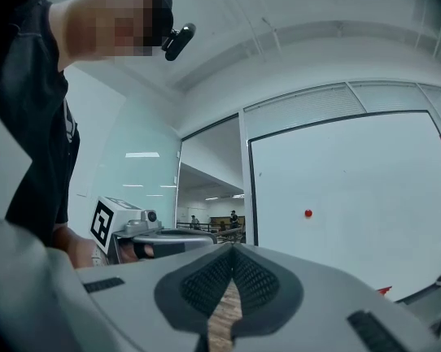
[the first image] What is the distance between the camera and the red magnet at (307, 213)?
Approx. 42.4 cm.
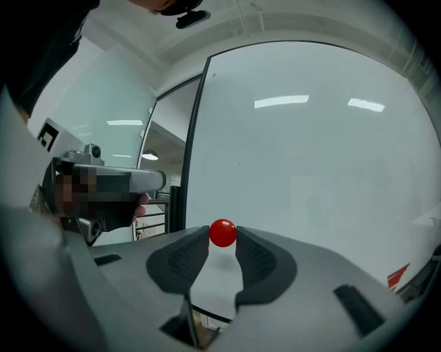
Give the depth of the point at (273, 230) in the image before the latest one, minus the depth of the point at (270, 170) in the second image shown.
32.6 cm.
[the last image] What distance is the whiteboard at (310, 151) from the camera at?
Approx. 13.6 cm.
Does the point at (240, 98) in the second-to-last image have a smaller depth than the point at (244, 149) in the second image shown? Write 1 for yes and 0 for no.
0
